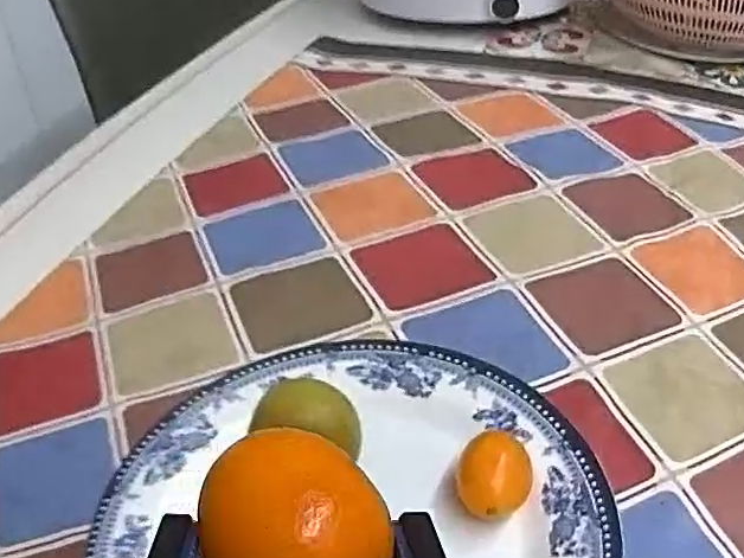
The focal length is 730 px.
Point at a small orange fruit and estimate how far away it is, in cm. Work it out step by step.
Pixel: (494, 474)
Opposite edges: (494, 430), (494, 519)
Size in the image = 519 − 430 = 89 px
True size ≈ 3.6 cm
Depth = focal length × true size ÷ size in the image = 730 × 3.6 ÷ 89 = 29.5 cm
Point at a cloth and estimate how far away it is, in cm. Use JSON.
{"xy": [735, 377], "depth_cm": 32.3}
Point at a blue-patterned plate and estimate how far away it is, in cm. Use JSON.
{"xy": [581, 483], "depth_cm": 28.3}
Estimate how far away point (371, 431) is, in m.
0.332
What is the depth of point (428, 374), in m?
0.345
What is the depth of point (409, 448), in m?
0.323
